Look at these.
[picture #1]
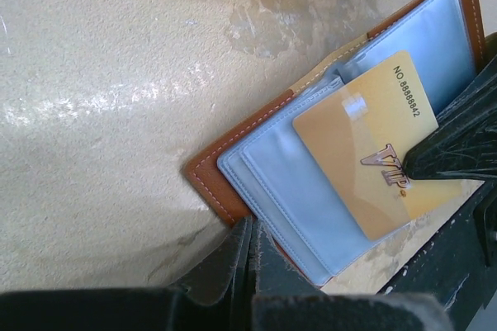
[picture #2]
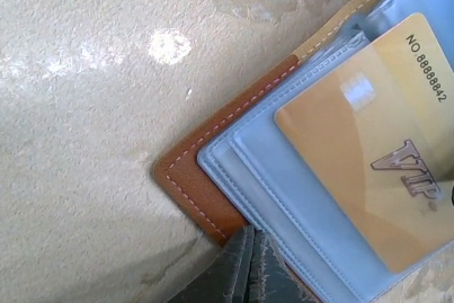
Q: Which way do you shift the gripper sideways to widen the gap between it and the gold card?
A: Left
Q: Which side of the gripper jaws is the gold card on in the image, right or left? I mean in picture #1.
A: Right
